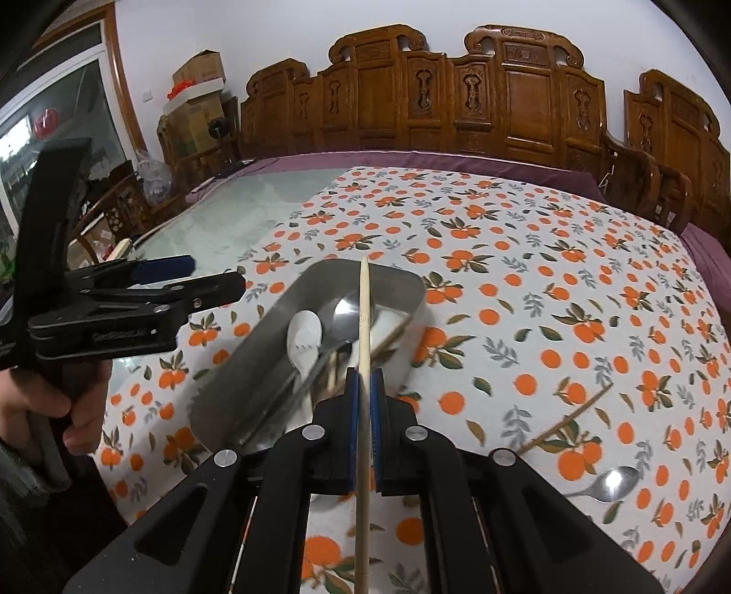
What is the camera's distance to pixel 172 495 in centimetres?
4.8

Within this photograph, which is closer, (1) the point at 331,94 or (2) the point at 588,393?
(2) the point at 588,393

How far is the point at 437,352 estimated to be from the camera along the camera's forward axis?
246mm

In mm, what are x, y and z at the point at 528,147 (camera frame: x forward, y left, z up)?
(867, -674, 659)

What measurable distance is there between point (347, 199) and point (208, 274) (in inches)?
11.52

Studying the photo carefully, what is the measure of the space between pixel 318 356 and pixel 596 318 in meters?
0.297

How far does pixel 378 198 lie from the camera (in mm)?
498

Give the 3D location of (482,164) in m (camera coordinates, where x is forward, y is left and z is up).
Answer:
(0.889, -0.444, 0.540)

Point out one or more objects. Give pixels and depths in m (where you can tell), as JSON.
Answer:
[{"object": "worktop", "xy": [524, 238], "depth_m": 0.348}, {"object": "metal tray", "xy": [236, 387], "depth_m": 0.217}, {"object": "pale chopstick", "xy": [363, 320], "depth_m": 0.147}, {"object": "brown chopstick", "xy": [566, 422], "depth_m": 0.171}, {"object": "steel spoon", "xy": [611, 483]}]

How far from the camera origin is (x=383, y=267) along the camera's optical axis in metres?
0.256

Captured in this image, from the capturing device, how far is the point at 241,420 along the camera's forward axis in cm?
22.0

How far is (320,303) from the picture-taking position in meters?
0.302

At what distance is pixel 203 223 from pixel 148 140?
176.0 centimetres

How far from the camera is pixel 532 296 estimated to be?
27.2 centimetres

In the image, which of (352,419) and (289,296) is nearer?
(352,419)

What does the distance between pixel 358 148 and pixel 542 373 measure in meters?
1.379

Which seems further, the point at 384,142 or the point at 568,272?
the point at 384,142

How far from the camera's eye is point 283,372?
25.3 centimetres
